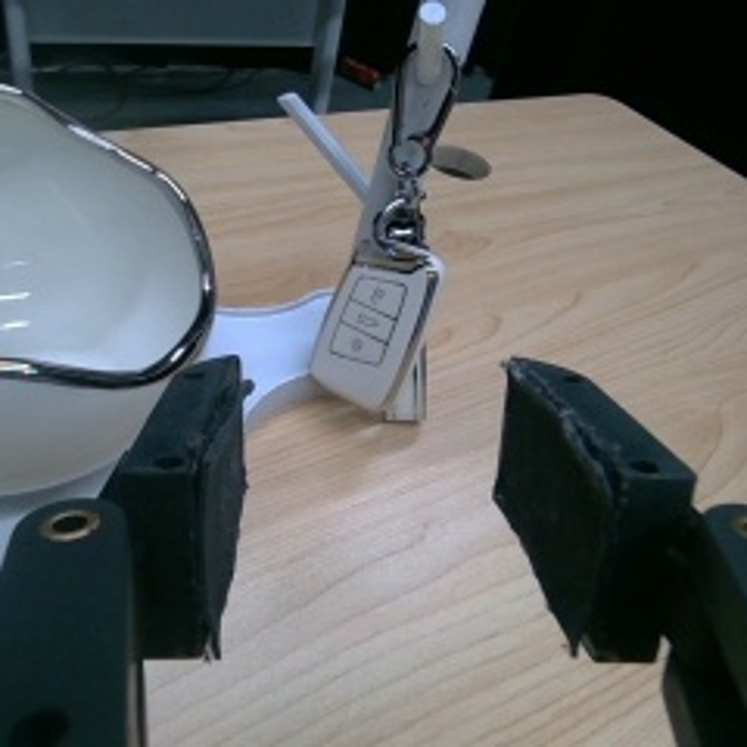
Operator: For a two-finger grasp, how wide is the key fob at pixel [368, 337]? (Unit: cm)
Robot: ~3.9 centimetres
